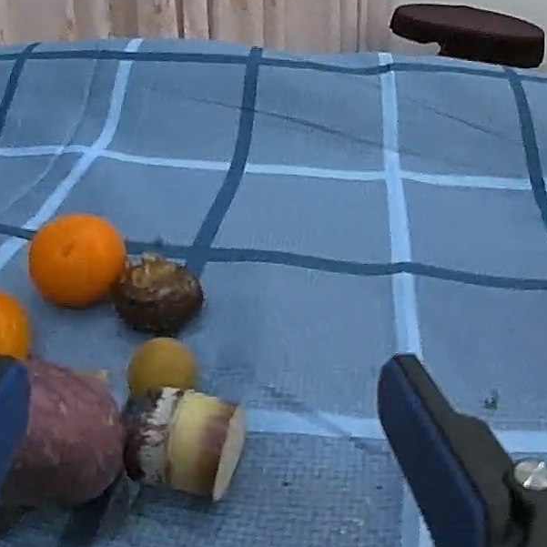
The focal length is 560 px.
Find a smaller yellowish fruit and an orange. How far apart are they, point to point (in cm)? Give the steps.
Smaller yellowish fruit: at (158, 365), depth ≈ 19.5 cm
Orange: at (77, 254), depth ≈ 24.4 cm
Offset across the image ≈ 5.4 cm
Depth offset = 24.4 - 19.5 = 4.9 cm
Total distance = √(offset across the image² + depth offset²) = √(5.4² + 4.9²) = 7.3 cm
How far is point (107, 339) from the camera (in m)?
0.238
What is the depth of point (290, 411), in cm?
19.6
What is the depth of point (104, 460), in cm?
14.9
